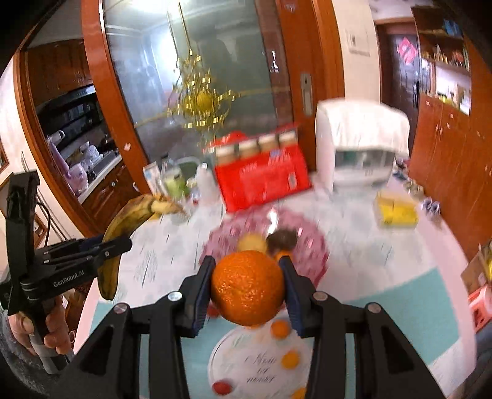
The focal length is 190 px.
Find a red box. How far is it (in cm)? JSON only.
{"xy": [261, 178], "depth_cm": 54.3}
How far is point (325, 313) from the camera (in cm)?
6.4
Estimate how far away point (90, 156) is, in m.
1.186
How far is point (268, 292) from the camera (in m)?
0.088
